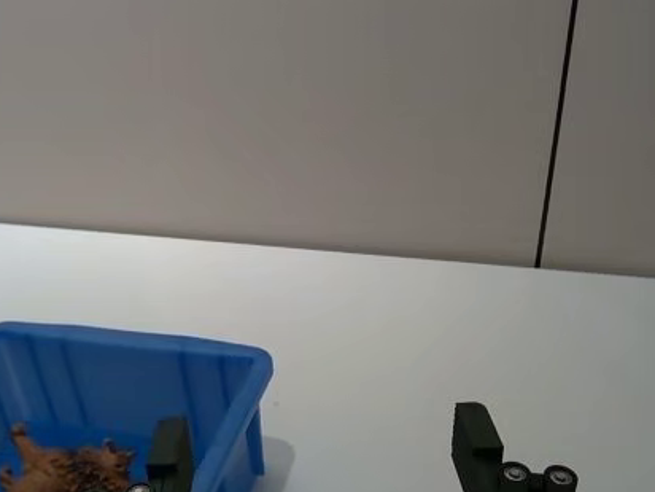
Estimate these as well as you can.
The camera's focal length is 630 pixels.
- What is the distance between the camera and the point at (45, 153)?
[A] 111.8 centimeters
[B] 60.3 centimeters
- [B] 60.3 centimeters
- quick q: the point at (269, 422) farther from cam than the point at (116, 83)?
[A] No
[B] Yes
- [A] No
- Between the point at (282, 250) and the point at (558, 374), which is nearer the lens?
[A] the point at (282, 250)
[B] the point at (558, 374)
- [B] the point at (558, 374)
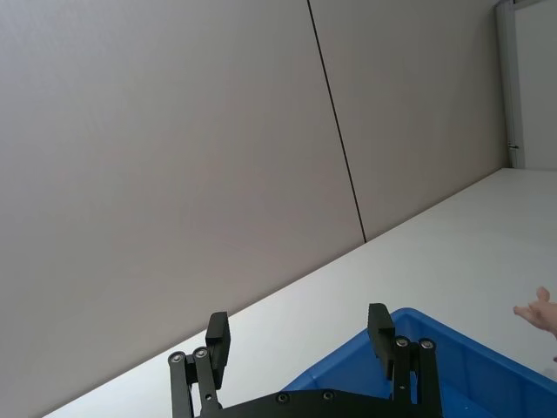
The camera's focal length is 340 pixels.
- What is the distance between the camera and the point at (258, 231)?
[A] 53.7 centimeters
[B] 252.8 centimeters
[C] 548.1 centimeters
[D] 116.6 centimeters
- [A] 53.7 centimeters
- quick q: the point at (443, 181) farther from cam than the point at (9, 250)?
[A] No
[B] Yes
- [B] Yes
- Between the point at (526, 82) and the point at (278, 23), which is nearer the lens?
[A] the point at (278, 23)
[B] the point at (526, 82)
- [A] the point at (278, 23)
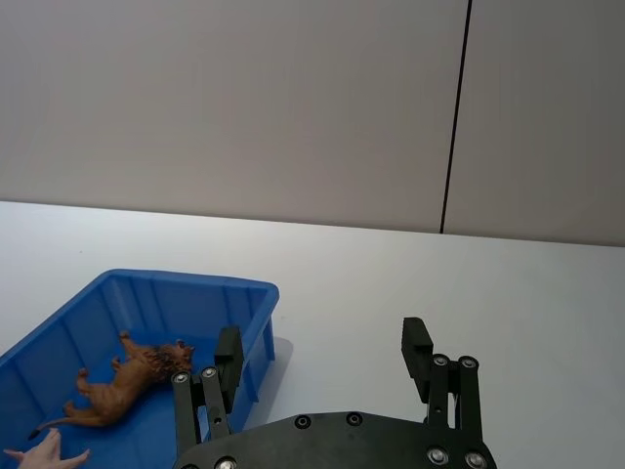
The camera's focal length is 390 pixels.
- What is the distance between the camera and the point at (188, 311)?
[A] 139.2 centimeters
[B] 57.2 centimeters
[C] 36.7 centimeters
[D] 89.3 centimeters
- [C] 36.7 centimeters
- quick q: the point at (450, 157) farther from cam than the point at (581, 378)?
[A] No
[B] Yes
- [B] Yes
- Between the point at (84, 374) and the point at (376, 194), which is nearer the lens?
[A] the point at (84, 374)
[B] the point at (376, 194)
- [A] the point at (84, 374)
